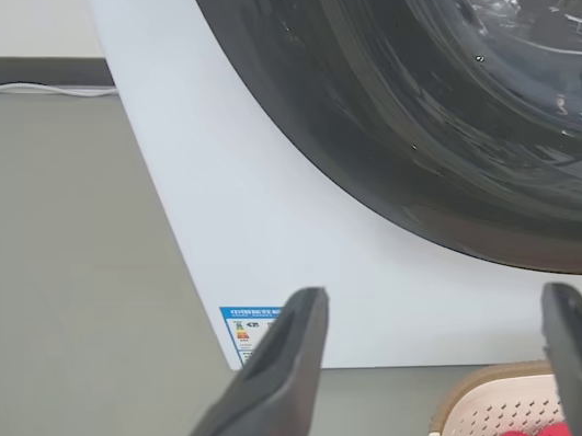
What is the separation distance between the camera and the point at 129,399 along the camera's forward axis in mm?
592

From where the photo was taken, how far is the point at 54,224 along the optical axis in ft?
2.58

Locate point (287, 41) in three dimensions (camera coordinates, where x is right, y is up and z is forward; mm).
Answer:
(0, 88, 286)

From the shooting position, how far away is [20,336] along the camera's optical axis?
66.3 cm

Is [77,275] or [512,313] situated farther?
[77,275]

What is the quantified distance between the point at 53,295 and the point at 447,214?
1.698 feet

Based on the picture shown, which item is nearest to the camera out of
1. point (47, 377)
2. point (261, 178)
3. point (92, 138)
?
point (261, 178)

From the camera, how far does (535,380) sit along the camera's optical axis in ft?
1.33

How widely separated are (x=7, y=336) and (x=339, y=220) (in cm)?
44.8

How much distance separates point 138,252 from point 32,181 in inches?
8.35

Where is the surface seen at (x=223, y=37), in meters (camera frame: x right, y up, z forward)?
(-0.030, 0.084, 0.276)

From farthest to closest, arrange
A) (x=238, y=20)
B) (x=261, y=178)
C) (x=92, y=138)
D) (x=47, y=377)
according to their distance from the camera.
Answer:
(x=92, y=138)
(x=47, y=377)
(x=261, y=178)
(x=238, y=20)

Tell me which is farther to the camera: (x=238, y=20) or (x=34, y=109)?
(x=34, y=109)

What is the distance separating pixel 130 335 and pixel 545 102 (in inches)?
20.00

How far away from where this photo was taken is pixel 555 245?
0.36 meters

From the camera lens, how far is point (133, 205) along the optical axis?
80.6 cm

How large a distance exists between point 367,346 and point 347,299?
0.277ft

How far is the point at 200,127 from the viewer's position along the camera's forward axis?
348 millimetres

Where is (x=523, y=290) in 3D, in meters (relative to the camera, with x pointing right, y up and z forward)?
(0.194, -0.061, 0.425)

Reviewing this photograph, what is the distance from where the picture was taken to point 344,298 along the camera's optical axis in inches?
17.79

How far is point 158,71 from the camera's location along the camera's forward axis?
0.33 meters

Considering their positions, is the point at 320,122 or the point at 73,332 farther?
the point at 73,332

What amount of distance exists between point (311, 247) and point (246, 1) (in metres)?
0.19
